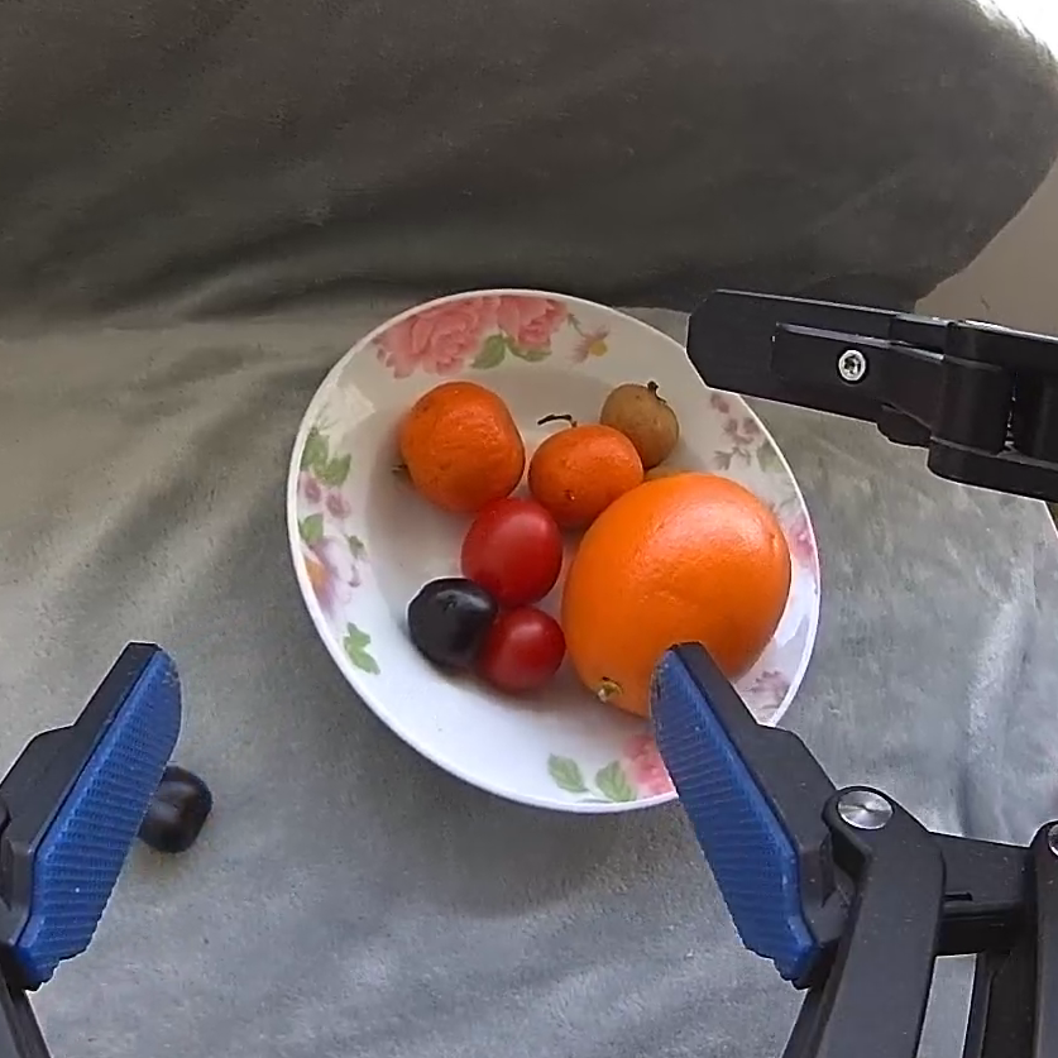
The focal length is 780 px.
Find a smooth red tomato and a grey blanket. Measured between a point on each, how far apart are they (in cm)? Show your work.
Smooth red tomato: at (511, 553), depth ≈ 22.2 cm
Grey blanket: at (104, 84), depth ≈ 21.4 cm
Difference in the image plane ≈ 19.3 cm
Depth difference = 22.2 - 21.4 = 0.8 cm
Distance = √(difference in the image plane² + depth difference²) = √(19.3² + 0.8²) = 19.3 cm
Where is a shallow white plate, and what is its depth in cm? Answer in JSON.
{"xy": [370, 541], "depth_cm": 22.9}
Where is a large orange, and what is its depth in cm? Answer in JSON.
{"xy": [687, 558], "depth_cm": 19.2}
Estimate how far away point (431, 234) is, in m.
0.300
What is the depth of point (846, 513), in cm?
29.6
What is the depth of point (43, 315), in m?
0.281
